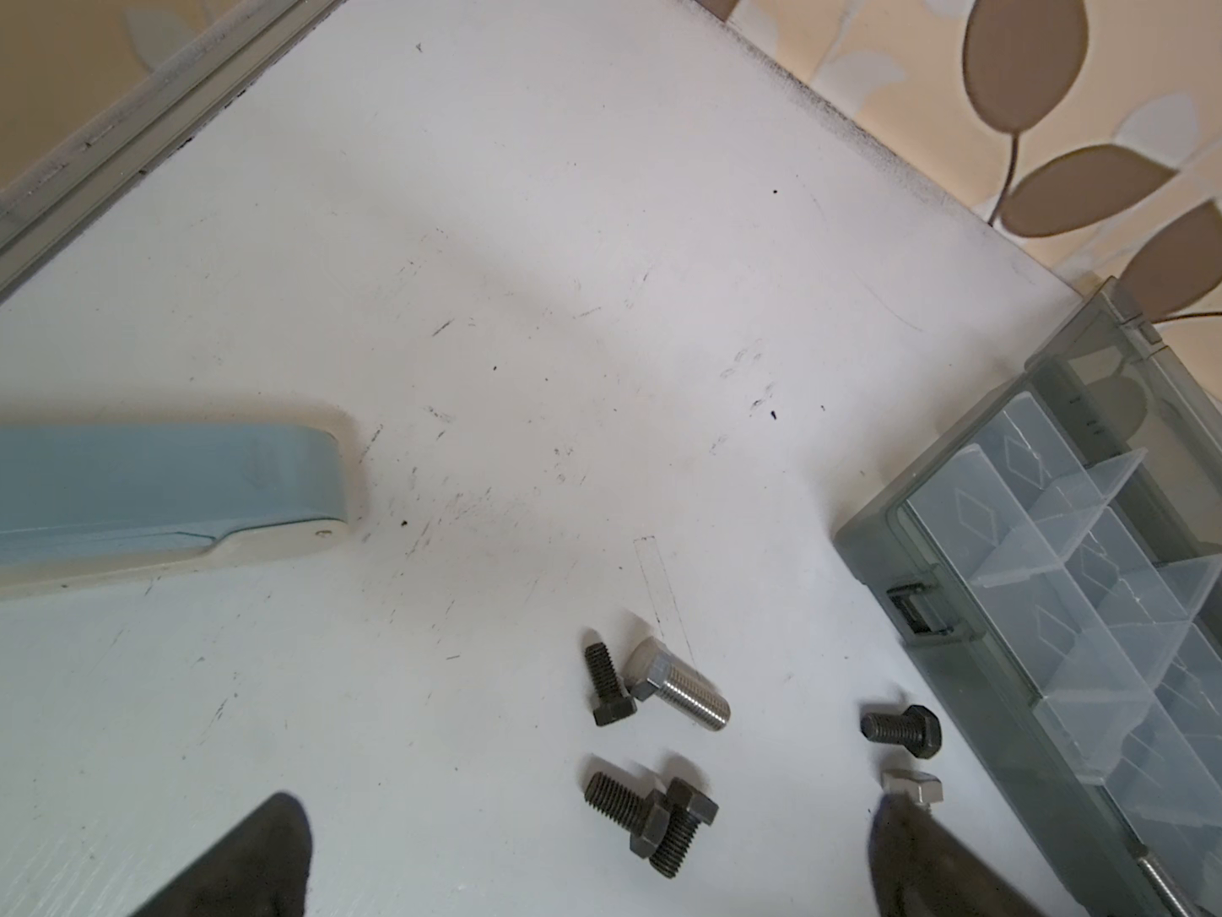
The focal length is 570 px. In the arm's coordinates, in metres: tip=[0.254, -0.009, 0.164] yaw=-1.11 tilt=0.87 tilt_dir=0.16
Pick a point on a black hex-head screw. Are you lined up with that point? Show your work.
Black hex-head screw: pixel (692, 807)
Where the gripper would land if lowered straight down: (461, 772)
Gap right in the picture ≈ 0.094 m
Gap up in the picture ≈ -0.014 m
Picture right, in the arm's axes = (cos(yaw), sin(yaw)) = (cos(-1.11), sin(-1.11)) = (0.445, -0.896)
Picture up, in the arm's axes = (-sin(yaw), cos(yaw)) = (0.896, 0.445)
Move = gap right · picture right + gap up · picture up = 0.094 · (0.445, -0.896) + (-0.014) · (0.896, 0.445) = (0.029, -0.090) m
New position = tip + move = (0.254, -0.009) + (0.029, -0.090) = (0.283, -0.099) m
Distance to move = √(0.029² + (-0.090)²) = 0.095 m
Lined up (within 0.02 m)? 0.095 ≥ 0.02, so no
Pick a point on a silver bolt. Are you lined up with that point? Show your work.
Silver bolt: pixel (658, 673)
Where the gripper would land if lowered straight down: (461, 772)
Gap right in the picture ≈ 0.080 m
Gap up in the picture ≈ 0.036 m
Picture right, in the arm's axes = (cos(yaw), sin(yaw)) = (cos(-1.11), sin(-1.11)) = (0.445, -0.896)
Picture up, in the arm's axes = (-sin(yaw), cos(yaw)) = (0.896, 0.445)
Move = gap right · picture right + gap up · picture up = 0.080 · (0.445, -0.896) + 0.036 · (0.896, 0.445) = (0.068, -0.056) m
New position = tip + move = (0.254, -0.009) + (0.068, -0.056) = (0.322, -0.065) m
Distance to move = √(0.068² + (-0.056)²) = 0.088 m
Lined up (within 0.02 m)? 0.088 ≥ 0.02, so no
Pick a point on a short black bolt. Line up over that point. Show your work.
Short black bolt: pixel (911, 729)
Where the gripper would land if lowered straight down: (461, 772)
Gap right in the picture ≈ 0.220 m
Gap up in the picture ≈ 0.014 m
Picture right, in the arm's axes = (cos(yaw), sin(yaw)) = (cos(-1.11), sin(-1.11)) = (0.445, -0.896)
Picture up, in the arm's axes = (-sin(yaw), cos(yaw)) = (0.896, 0.445)
Move = gap right · picture right + gap up · picture up = 0.220 · (0.445, -0.896) + 0.014 · (0.896, 0.445) = (0.110, -0.191) m
New position = tip + move = (0.254, -0.009) + (0.110, -0.191) = (0.364, -0.200) m
Distance to move = √(0.110² + (-0.191)²) = 0.220 m
Already lined up (within 0.02 m)? 0.220 ≥ 0.02, so no
